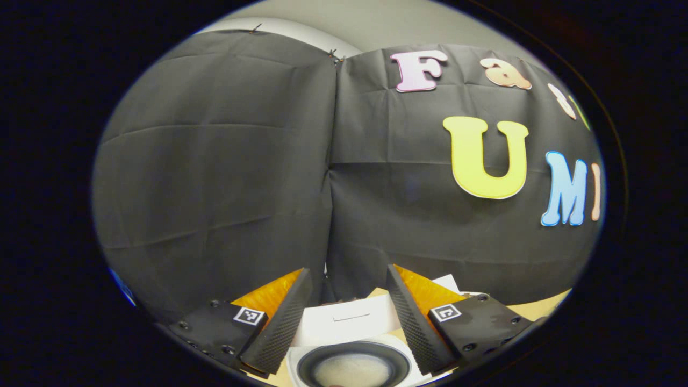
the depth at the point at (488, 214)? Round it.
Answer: Looks like 43 cm.
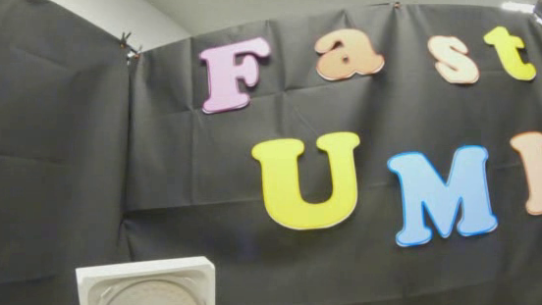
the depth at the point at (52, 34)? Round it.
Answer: Looks like 92 cm.
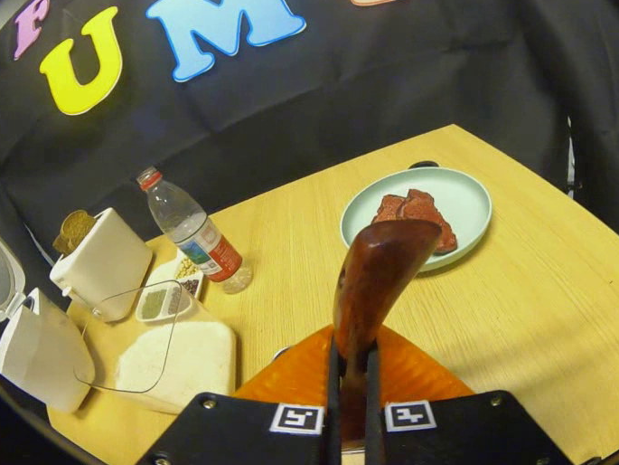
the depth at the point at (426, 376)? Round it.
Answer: Looks like 9 cm.
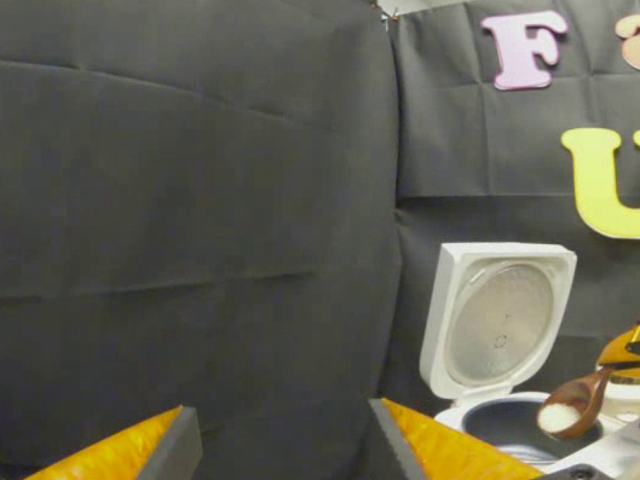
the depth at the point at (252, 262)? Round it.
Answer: Looks like 81 cm.
